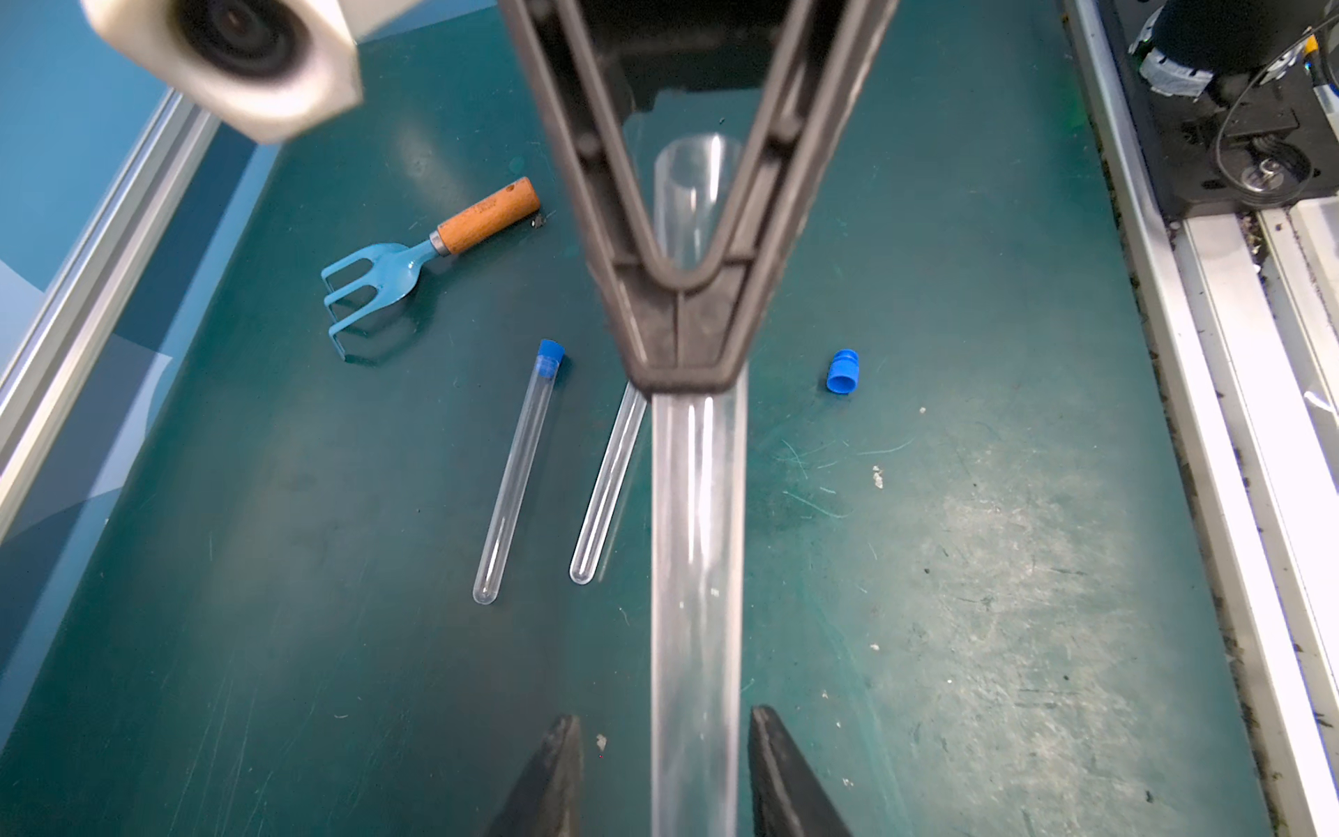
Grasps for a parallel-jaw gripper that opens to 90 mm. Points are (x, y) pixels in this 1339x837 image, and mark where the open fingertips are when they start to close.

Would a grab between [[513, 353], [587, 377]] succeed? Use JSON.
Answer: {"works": true}

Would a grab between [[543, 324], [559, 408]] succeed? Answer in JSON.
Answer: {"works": true}

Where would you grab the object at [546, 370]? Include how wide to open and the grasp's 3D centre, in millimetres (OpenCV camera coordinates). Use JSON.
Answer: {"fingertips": [[532, 414], [573, 317]], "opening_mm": 69, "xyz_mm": [-70, -56, 308]}

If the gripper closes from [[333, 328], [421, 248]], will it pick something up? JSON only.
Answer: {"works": true}

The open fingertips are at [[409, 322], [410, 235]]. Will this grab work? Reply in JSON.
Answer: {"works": true}

